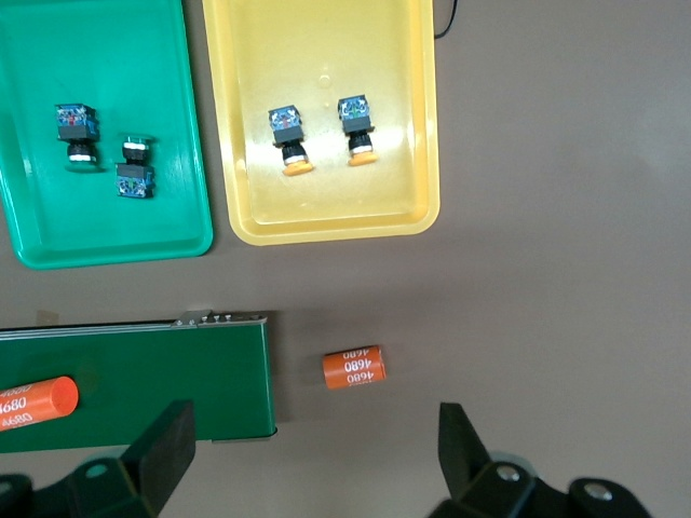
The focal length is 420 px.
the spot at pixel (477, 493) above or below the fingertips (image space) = below
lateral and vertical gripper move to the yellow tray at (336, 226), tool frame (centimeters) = left: 0.1, up: 6.0
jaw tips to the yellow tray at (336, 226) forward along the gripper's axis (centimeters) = 38.9
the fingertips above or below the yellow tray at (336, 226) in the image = below
